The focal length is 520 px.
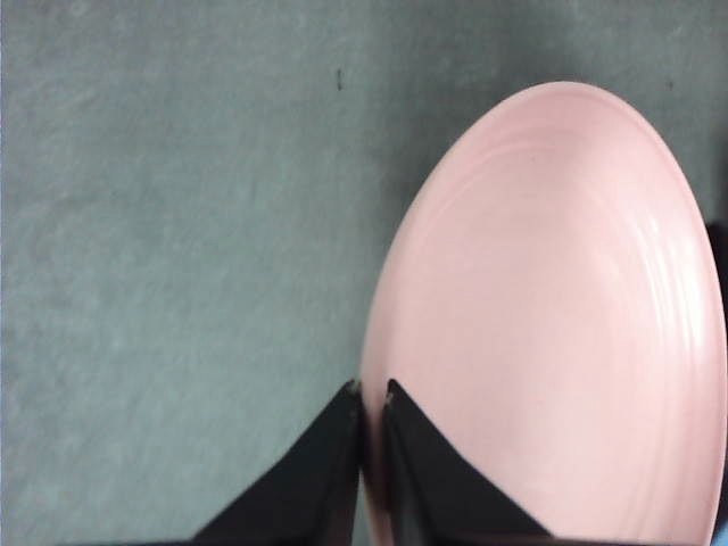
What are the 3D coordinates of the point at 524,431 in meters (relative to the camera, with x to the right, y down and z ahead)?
(0.054, 0.056, 0.184)

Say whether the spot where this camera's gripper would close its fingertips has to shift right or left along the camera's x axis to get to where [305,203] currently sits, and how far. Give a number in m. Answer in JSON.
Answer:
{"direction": "left", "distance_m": 0.050}

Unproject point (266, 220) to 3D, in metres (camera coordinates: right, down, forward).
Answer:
(-0.077, -0.039, 0.376)

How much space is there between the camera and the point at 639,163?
0.213m

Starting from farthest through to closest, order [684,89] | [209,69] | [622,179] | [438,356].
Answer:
[209,69]
[684,89]
[622,179]
[438,356]

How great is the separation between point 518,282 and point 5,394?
37.7 cm

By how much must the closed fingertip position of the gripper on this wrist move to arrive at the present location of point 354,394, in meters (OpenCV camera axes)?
(-0.005, -0.003, -0.010)

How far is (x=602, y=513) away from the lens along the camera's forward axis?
20.2cm

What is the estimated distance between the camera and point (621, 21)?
375 mm

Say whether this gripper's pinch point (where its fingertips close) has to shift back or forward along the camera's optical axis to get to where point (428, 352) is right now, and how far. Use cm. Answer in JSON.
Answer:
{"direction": "forward", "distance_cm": 4.6}

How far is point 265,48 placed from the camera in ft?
1.299

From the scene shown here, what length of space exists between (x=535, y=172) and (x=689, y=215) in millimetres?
85

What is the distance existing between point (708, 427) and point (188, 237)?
33.5 cm

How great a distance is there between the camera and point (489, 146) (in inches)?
6.76

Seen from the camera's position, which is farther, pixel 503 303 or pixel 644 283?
pixel 644 283

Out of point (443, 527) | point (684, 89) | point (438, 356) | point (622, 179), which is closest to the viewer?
point (443, 527)

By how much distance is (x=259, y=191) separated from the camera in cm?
38.0

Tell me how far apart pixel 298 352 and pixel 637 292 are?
220mm

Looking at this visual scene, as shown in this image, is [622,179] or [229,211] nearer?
[622,179]

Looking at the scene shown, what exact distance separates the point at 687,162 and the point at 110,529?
468mm

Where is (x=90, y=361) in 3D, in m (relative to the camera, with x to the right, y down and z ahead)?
(-0.202, 0.063, 0.372)

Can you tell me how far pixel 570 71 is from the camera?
1.223 feet

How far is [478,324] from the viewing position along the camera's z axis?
0.591 ft

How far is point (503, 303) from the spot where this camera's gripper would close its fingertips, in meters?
0.081

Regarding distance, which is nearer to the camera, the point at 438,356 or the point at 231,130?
the point at 438,356

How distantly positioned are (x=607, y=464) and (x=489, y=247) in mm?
102

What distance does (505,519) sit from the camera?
7.1cm
